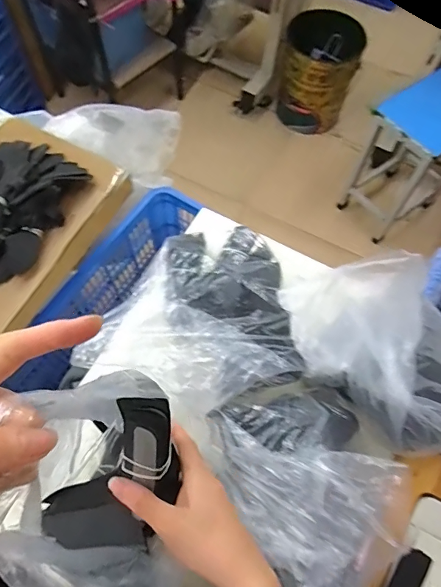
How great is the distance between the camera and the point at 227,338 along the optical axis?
48.7cm

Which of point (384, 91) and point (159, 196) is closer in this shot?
point (159, 196)

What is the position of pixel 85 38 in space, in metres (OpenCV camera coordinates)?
(-0.402, -0.760, 1.293)

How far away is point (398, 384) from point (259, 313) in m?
0.173

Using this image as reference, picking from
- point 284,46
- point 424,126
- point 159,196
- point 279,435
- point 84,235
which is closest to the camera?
point 279,435

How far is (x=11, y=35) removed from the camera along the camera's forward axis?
1.413 metres

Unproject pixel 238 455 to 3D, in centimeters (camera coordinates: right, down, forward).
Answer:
(1.8, 16.1, 42.5)

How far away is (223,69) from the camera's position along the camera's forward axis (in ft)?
5.907

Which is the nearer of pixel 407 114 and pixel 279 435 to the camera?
pixel 279 435

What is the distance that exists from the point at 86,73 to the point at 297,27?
0.845 m

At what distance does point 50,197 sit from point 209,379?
35.6 centimetres

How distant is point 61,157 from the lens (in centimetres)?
68.8

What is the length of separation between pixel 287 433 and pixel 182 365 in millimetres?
131

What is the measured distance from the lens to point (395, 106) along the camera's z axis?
4.265ft

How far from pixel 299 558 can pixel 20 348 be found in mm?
293

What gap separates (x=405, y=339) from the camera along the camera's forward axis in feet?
1.562

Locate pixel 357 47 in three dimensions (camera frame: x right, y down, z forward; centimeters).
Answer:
(49.9, -89.5, 159.7)

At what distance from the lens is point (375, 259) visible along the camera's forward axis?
0.444 metres

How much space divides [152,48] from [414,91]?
872mm

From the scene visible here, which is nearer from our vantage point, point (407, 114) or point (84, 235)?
point (84, 235)

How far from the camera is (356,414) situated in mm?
514

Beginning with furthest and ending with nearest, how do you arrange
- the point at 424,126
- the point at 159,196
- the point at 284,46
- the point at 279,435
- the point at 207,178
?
1. the point at 207,178
2. the point at 284,46
3. the point at 424,126
4. the point at 159,196
5. the point at 279,435

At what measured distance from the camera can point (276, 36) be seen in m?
1.584
